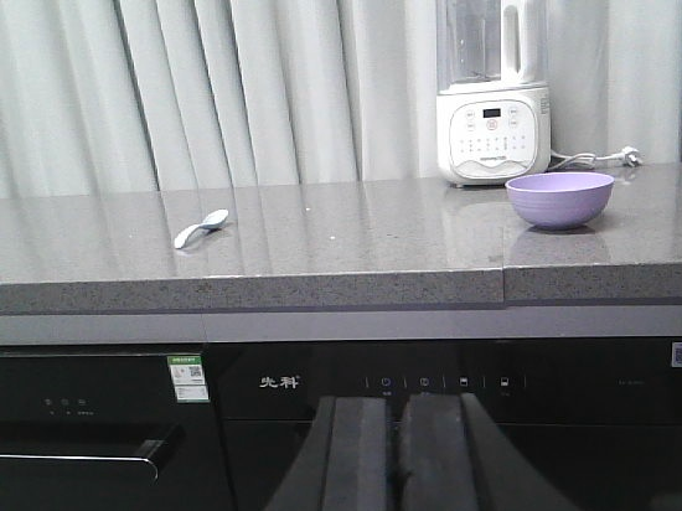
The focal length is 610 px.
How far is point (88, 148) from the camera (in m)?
1.429
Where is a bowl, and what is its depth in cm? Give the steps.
Position in the image: (558, 199)
Edges: (511, 202), (608, 199)
Size in the image = sqrt((608 - 511)^2 + (202 - 199)^2) = 97 px
Actual size ≈ 11.5 cm
Depth = focal length * actual size / size in the image = 610 * 11.5 / 97 = 72.3 cm
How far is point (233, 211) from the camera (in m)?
1.088
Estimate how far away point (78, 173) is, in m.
1.431
